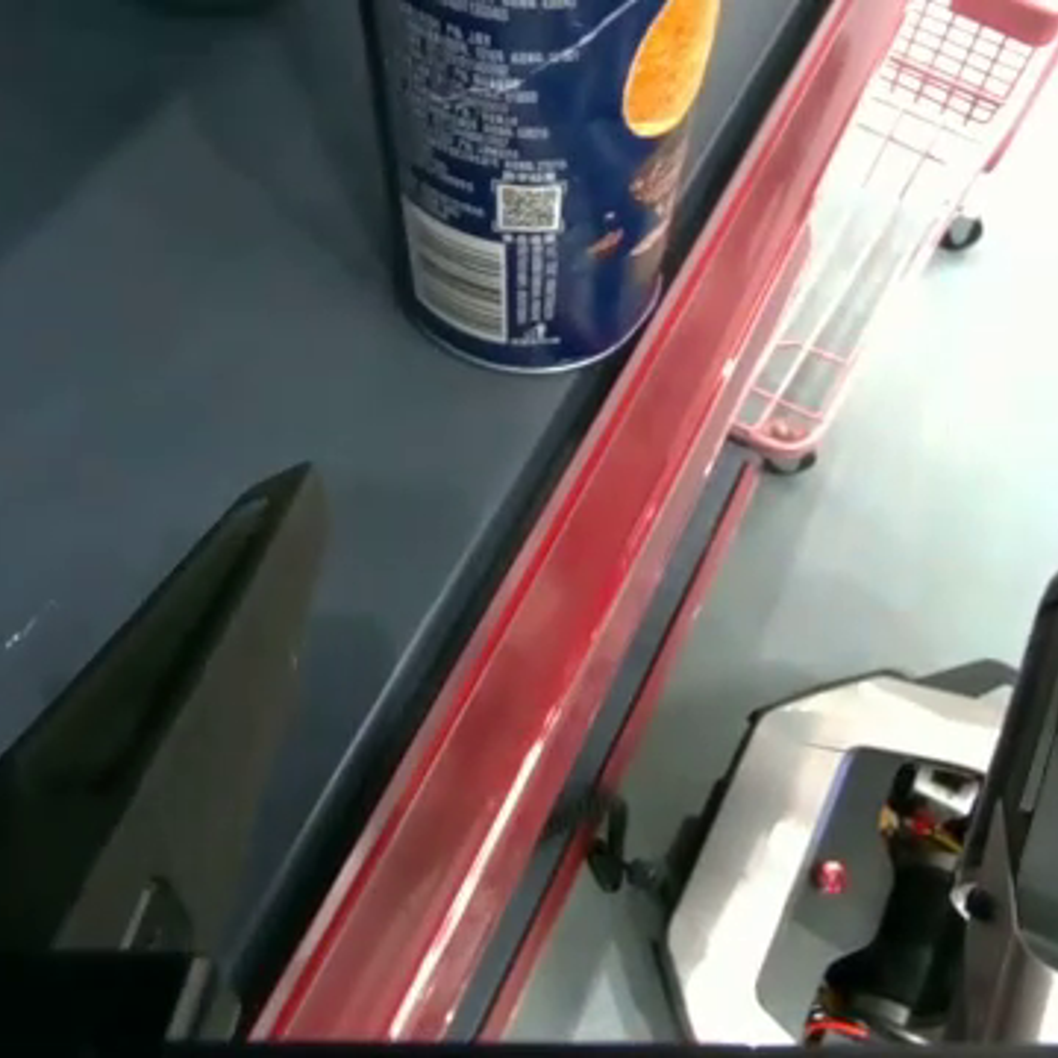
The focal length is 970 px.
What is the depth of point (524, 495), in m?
0.225
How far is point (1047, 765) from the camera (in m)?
0.349
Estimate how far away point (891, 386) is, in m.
1.387
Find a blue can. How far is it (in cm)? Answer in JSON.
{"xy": [539, 86], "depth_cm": 16.6}
